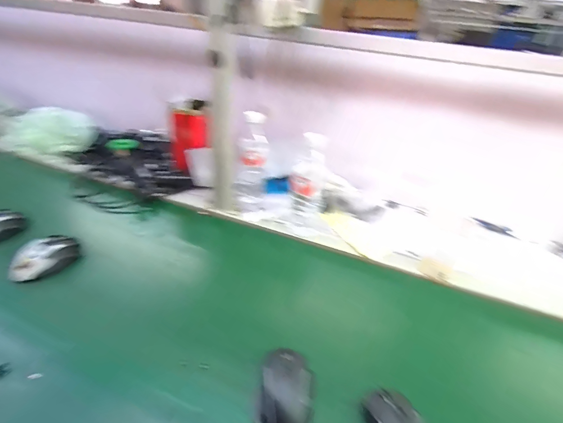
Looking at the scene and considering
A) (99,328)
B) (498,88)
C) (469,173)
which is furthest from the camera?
(469,173)

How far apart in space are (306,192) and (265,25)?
363 millimetres

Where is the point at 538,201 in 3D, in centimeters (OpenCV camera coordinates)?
(62.5, -2.5, 78.9)

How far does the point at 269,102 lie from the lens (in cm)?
75.9

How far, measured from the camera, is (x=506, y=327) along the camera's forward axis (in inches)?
27.93

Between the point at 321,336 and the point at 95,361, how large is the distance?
530 millimetres

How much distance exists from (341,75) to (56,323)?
778mm

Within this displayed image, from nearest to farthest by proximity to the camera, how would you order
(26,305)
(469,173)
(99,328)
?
(26,305), (99,328), (469,173)

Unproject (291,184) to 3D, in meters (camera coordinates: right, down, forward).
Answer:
(0.022, -0.058, 0.697)

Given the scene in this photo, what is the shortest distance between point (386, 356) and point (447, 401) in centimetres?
15.5

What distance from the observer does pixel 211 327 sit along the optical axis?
2.569 ft

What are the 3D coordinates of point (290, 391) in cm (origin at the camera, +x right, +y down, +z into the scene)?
(1.1, 23.0, 41.4)

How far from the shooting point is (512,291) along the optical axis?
71.7 cm

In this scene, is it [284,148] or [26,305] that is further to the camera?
[284,148]

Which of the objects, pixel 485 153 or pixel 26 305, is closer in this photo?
pixel 26 305

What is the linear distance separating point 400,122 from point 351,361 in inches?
25.72

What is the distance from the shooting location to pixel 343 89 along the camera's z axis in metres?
0.82

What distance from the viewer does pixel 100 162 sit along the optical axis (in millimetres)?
921

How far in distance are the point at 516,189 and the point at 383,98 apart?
407 mm

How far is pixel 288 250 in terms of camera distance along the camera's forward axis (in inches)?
35.19

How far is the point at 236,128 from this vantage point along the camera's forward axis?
2.423 feet

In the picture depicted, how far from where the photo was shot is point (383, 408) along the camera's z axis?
0.40m
